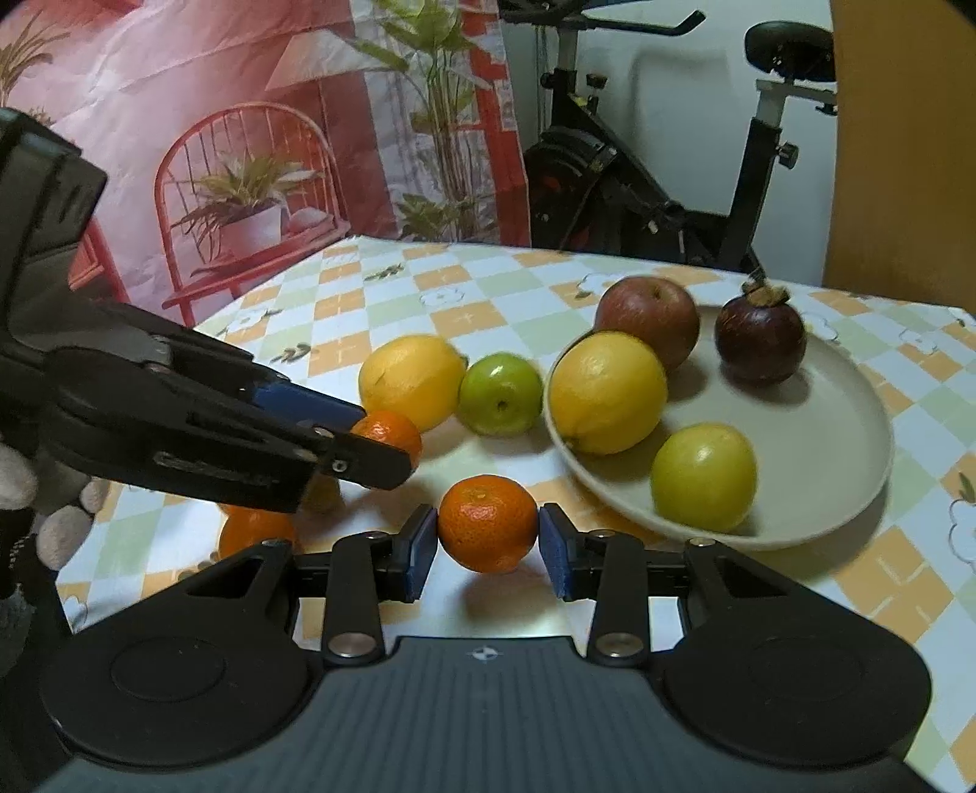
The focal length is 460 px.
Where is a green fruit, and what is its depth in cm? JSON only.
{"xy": [499, 400], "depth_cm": 22.7}
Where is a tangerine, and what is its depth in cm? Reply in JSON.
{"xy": [486, 516], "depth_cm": 13.0}
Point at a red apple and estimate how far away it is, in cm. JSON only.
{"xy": [652, 309], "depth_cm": 22.7}
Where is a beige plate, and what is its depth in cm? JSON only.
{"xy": [818, 430], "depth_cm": 19.9}
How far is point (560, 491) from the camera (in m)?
0.214
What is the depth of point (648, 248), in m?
1.048
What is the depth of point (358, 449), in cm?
15.2
